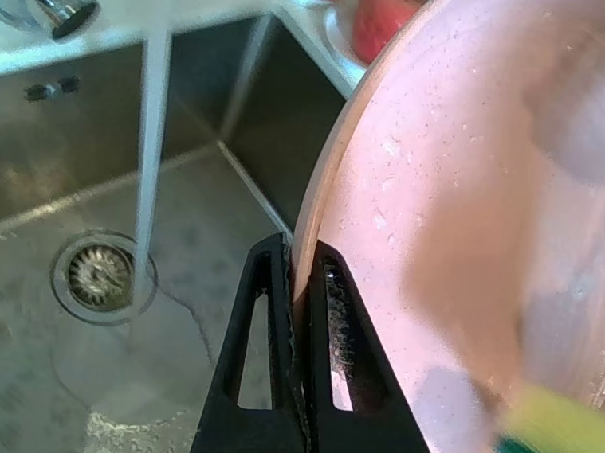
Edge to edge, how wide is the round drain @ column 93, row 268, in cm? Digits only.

8.4

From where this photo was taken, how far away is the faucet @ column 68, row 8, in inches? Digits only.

14.9

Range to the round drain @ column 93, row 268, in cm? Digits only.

56.2

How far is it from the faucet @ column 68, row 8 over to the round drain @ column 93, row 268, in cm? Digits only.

26.7

